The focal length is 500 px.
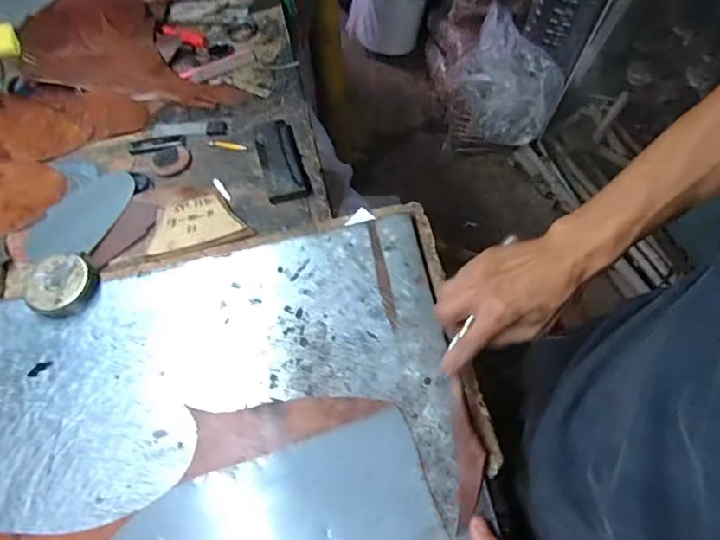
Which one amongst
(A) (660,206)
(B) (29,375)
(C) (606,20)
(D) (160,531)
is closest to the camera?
(A) (660,206)

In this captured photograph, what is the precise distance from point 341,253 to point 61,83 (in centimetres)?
59.2

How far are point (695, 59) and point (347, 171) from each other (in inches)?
42.19

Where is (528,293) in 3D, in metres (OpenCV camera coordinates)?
(0.142, 0.020, 0.420)

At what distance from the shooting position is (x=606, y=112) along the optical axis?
5.306ft

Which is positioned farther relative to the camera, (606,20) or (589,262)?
(606,20)

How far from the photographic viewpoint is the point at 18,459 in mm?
503

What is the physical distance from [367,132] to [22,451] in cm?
160.4

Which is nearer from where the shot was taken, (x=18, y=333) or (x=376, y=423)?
(x=376, y=423)

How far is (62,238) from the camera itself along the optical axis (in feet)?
2.15

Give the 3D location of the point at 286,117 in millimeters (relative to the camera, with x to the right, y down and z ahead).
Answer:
(-113, -233, 759)

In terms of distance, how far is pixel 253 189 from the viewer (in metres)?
0.69

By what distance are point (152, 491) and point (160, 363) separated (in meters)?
0.13

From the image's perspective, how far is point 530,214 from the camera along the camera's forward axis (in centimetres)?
175.4

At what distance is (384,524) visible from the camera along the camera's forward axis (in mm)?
443

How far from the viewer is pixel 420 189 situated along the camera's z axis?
1860 millimetres

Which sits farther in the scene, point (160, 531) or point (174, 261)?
point (174, 261)

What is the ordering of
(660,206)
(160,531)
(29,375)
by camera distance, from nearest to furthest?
(660,206) → (160,531) → (29,375)

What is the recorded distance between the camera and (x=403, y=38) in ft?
6.75

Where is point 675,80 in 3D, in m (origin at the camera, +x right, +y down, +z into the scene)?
(0.962, -0.577, 1.520)

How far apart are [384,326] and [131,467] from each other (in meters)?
0.29

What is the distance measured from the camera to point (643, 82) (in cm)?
156.2

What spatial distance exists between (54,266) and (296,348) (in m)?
0.31
